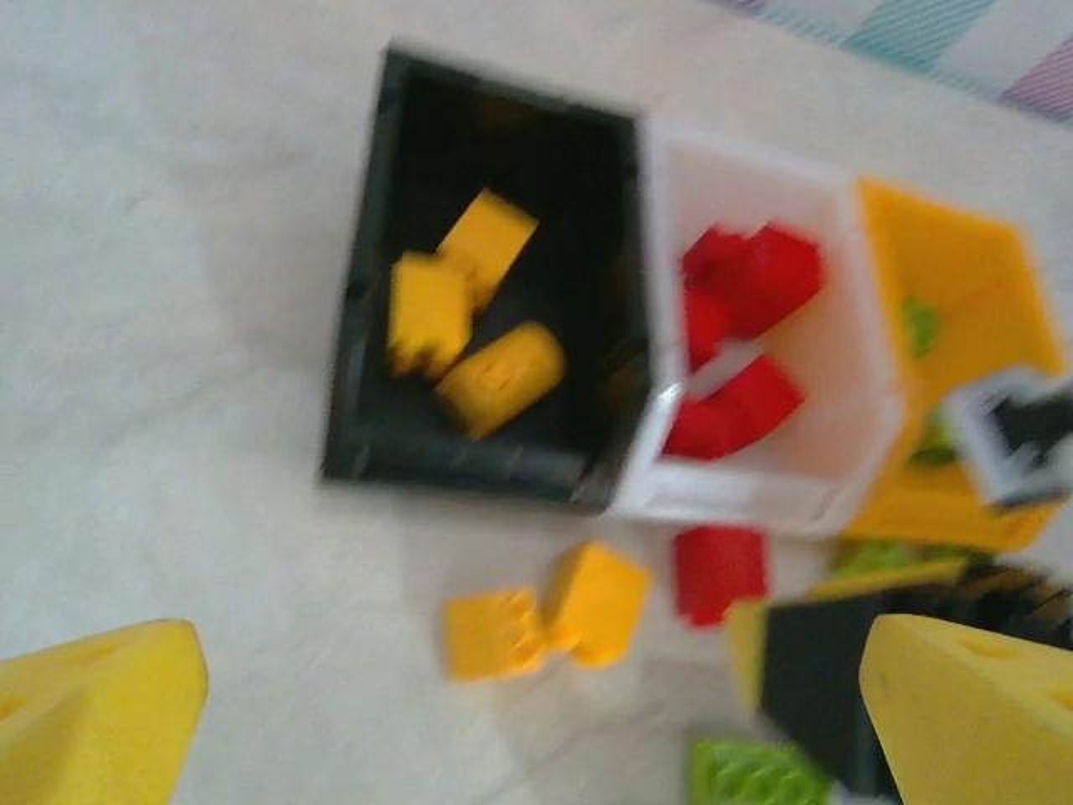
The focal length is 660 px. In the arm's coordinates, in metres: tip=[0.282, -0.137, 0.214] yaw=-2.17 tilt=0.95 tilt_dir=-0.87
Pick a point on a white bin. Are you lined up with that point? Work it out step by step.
White bin: pixel (738, 497)
Where the gripper would land if lowered straight down: (362, 695)
Gap right in the picture ≈ 0.152 m
Gap up in the picture ≈ 0.080 m
Picture right, in the arm's axes = (cos(yaw), sin(yaw)) = (cos(-2.17), sin(-2.17)) = (-0.564, -0.826)
Picture up, in the arm's axes = (-sin(yaw), cos(yaw)) = (0.826, -0.564)
Move = gap right · picture right + gap up · picture up = 0.152 · (-0.564, -0.826) + 0.080 · (0.826, -0.564) = (-0.020, -0.171) m
New position = tip + move = (0.282, -0.137) + (-0.020, -0.171) = (0.262, -0.308) m
Distance to move = √((-0.020)² + (-0.171)²) = 0.172 m
Lined up (within 0.02 m)? 0.172 ≥ 0.02, so no
